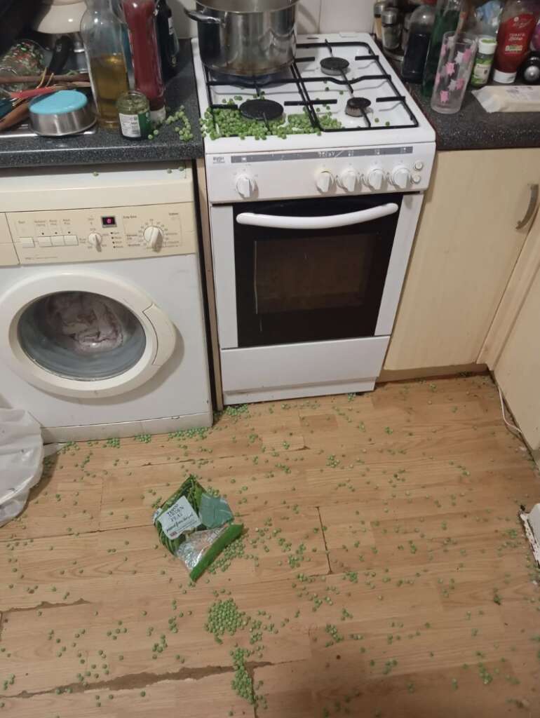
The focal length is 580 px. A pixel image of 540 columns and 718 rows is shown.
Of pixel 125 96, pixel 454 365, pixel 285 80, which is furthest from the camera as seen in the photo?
pixel 454 365

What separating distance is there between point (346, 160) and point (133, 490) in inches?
45.6

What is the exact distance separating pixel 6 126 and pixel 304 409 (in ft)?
4.09

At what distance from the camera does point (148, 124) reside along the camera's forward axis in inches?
53.3

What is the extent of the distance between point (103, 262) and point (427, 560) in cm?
122

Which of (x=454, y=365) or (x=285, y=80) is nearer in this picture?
(x=285, y=80)

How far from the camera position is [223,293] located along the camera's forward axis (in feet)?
5.35

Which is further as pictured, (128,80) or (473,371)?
(473,371)

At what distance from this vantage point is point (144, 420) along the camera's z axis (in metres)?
1.89

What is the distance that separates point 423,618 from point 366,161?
3.95 feet

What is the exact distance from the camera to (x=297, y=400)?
81.7 inches

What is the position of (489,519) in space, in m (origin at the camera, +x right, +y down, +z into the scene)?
(0.67, 0.49, 1.76)

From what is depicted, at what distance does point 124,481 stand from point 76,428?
24 cm

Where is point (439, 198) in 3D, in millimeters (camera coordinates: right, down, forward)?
(451, -429, 1534)

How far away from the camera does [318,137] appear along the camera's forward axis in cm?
139

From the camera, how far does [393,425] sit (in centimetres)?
200

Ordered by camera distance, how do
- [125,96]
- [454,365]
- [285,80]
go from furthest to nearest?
[454,365] > [285,80] > [125,96]

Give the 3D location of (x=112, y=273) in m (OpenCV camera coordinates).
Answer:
(-0.40, -0.22, 1.47)

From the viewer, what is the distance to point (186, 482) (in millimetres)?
1691

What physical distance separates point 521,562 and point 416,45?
1479mm

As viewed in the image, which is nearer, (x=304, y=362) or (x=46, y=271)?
(x=46, y=271)

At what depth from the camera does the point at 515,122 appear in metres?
1.46

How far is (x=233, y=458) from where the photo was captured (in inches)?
74.5
